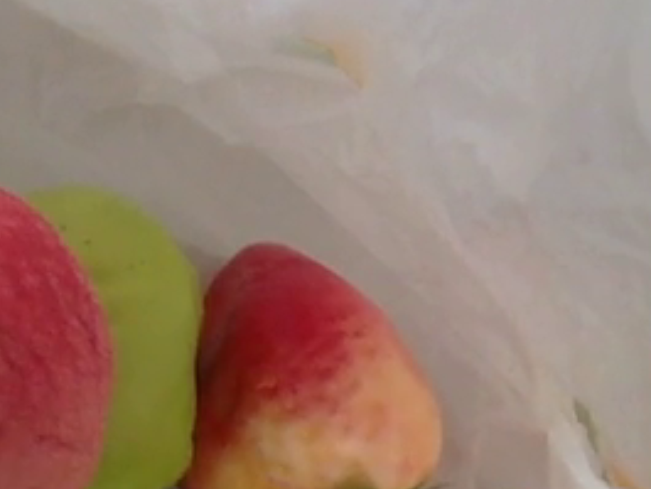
(1) Does point column 89, row 458 lie farther from the camera than point column 197, row 212? Yes or no?
Solution: No
(2) In this photo, does the smooth green apple at column 133, row 350 lie less than 11 cm from the point the shot was taken from? Yes or no?
Solution: No
(3) which of the fruits at column 286, row 372 and point column 423, row 168 does the camera see from farther away
Answer in a sentence.
Solution: I'd go with point column 423, row 168.
(4) how far away is point column 472, row 99 from the camera in this shot
Tell me briefly.
Solution: Around 33.6 cm.
(5) Farther one, point column 30, row 323 or point column 183, row 379? Answer in a sentence.
Solution: It would be point column 183, row 379.
(6) What's the depth of point column 622, row 52 in this frame? Answer in a sentence.
Solution: Its depth is about 38.0 cm.
(7) What's the distance between point column 622, row 52 and the fruits at column 286, row 372? Answer in a sentence.
Solution: I'd say 23.8 cm.
(8) Estimate the true distance between the smooth green apple at column 133, row 350 and point column 423, row 168. Tell me briefly.
Solution: Around 15.1 cm.
